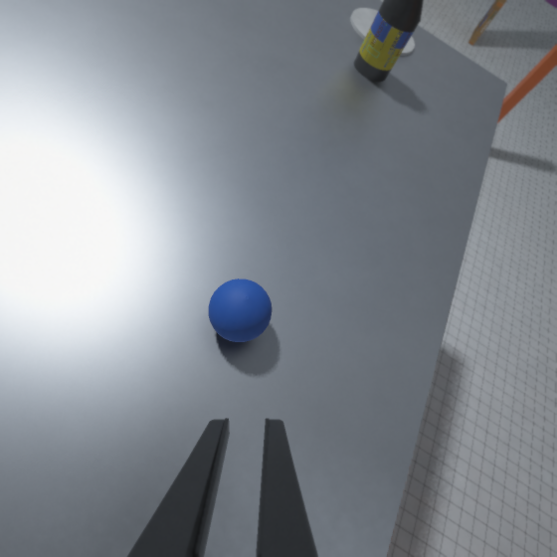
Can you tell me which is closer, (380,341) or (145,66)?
(380,341)

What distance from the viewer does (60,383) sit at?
18.2 centimetres

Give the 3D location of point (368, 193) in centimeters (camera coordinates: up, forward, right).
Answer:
(8.1, 32.3, 8.6)

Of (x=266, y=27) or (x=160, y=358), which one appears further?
(x=266, y=27)

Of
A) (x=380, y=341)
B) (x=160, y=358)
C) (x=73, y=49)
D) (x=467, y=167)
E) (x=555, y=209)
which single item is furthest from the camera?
(x=555, y=209)

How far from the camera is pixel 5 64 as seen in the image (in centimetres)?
26.6

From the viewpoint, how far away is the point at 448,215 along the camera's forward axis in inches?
13.53

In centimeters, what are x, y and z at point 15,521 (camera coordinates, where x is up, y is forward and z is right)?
(-11.1, 15.4, -12.0)

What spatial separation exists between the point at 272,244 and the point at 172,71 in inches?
7.95

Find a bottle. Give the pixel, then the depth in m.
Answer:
(388,38), 0.376 m

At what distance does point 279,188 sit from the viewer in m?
0.292

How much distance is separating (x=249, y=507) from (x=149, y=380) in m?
0.089

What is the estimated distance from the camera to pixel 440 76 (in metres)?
0.477

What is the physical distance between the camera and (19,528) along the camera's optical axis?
153mm

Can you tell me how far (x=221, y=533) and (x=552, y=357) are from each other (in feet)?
4.837

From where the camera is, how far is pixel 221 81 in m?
0.333

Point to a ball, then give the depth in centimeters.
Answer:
(240, 310), 19.1 centimeters

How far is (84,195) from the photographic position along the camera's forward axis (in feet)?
0.773

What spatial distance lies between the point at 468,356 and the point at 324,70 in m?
1.049
